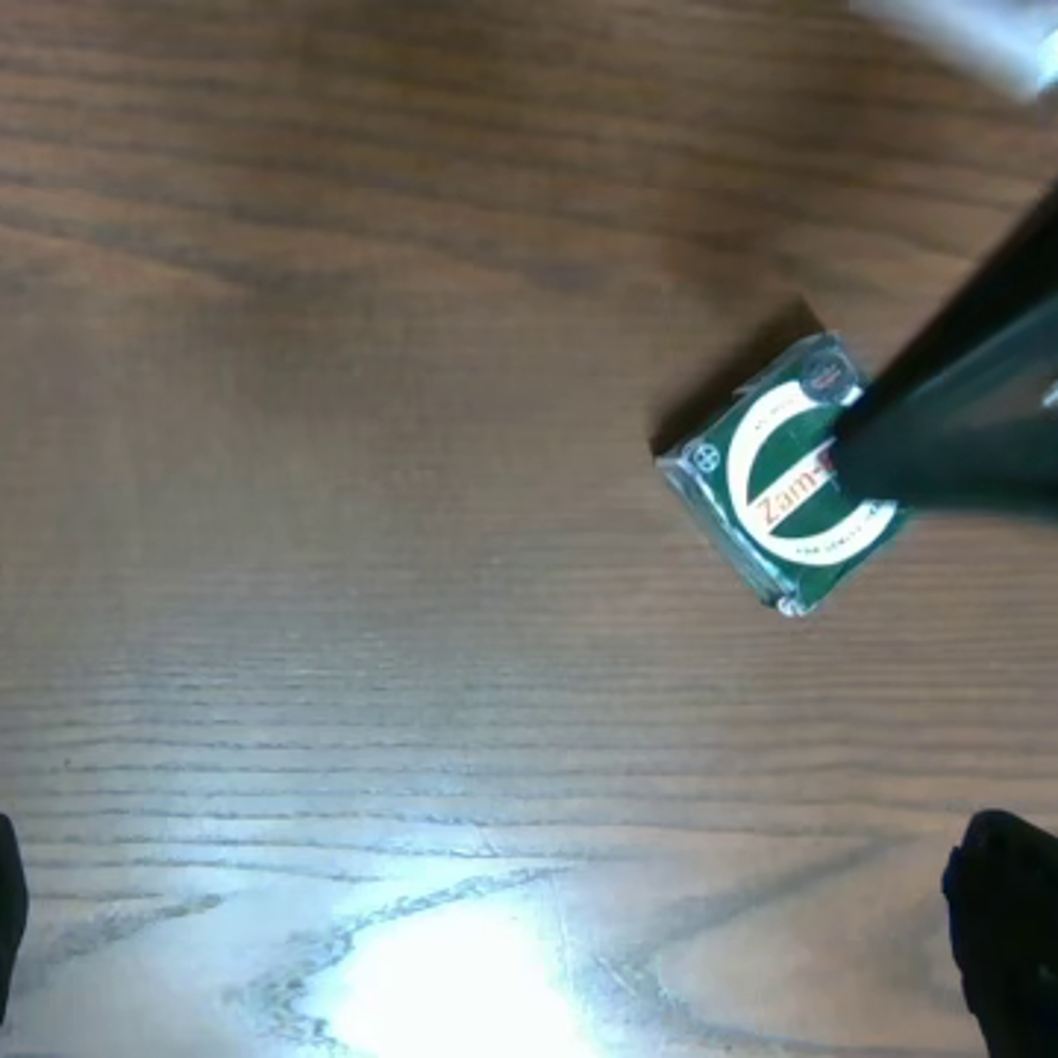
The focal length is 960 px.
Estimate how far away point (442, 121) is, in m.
0.292
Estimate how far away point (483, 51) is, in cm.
29.3
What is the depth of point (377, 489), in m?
0.293
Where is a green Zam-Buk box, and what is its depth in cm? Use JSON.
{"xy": [797, 533], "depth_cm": 28.5}
